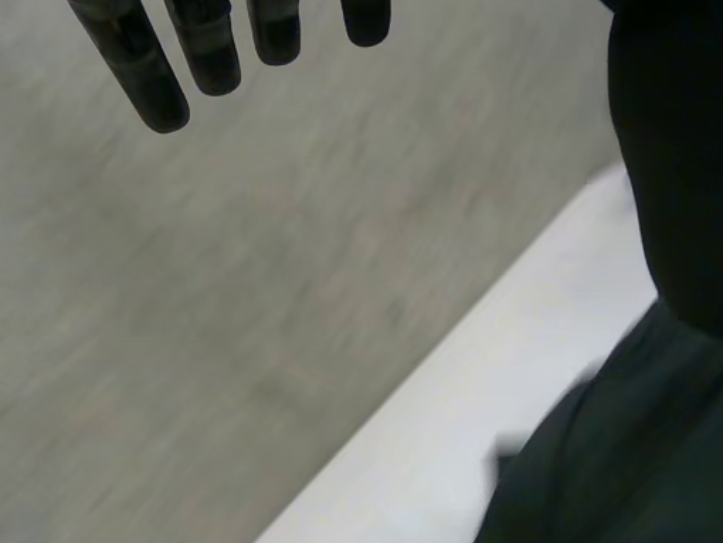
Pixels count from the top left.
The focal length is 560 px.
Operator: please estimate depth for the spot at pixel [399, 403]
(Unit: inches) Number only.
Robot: 25.6
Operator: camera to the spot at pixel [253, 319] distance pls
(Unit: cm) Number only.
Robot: 63.4
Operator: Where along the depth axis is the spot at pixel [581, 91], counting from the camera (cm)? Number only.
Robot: 93.0
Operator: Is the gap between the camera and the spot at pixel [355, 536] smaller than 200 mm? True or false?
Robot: False.
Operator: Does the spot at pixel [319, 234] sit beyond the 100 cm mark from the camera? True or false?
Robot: False.
